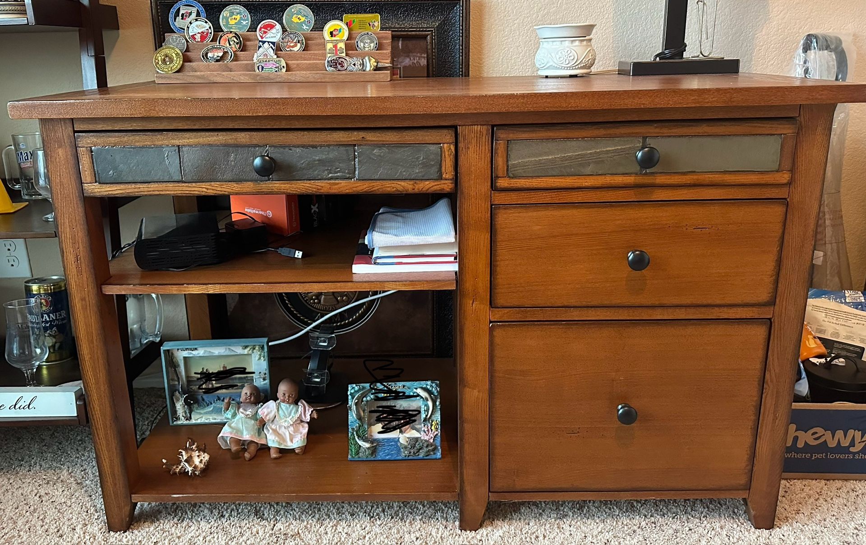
From one end to the other, the wooden coin display stand is roughly 0.35 metres.
Between the folded white cloth and the white cable, the lens is nearest to the folded white cloth.
To fit around the blue framed photo near [211, 376], the fingers should spread 0.17 metres.
In the real scene, the blue framed photo near [211, 376] and the white cable near [328, 316] are separated by 0.21 metres, point to point.
The segment joining the baby doll near [286, 419] and the wooden coin display stand near [294, 63] has a length of 0.53 metres.
